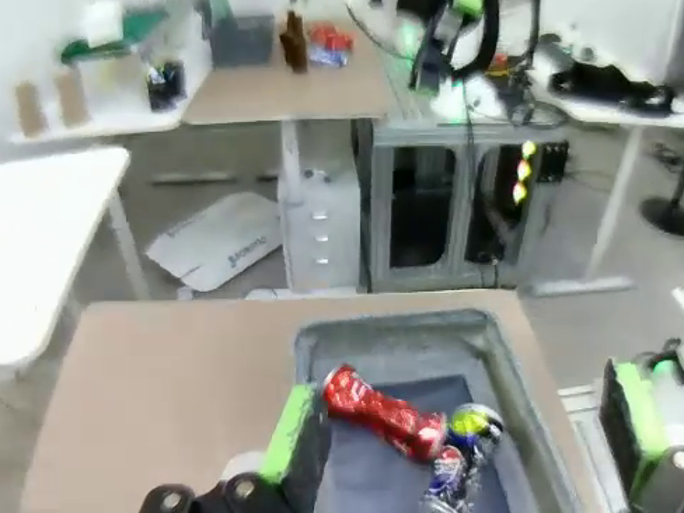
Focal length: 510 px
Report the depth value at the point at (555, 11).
The point at (555, 11) is at a depth of 2.52 m.
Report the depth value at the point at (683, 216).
The point at (683, 216) is at a depth of 2.21 m.
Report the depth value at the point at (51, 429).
The point at (51, 429) is at a depth of 0.49 m.
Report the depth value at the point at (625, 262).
The point at (625, 262) is at a depth of 1.99 m.
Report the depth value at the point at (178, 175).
The point at (178, 175) is at a depth of 2.57 m.
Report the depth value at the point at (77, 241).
The point at (77, 241) is at a depth of 0.78 m.
